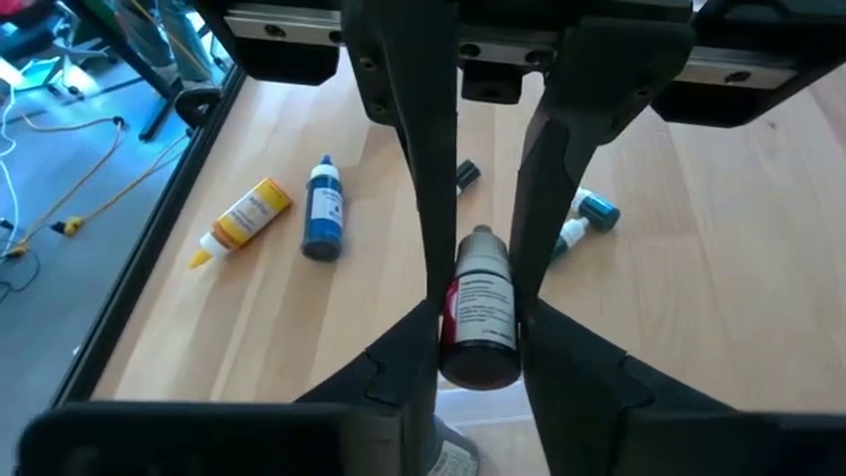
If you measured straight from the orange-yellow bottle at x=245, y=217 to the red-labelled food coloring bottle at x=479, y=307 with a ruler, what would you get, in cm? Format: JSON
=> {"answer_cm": 38.1}
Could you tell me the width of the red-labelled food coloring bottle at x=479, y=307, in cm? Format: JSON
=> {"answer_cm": 1.7}
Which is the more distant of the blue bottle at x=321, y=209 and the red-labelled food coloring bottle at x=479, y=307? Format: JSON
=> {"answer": "blue bottle"}
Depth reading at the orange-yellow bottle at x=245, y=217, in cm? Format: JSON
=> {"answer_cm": 42.6}
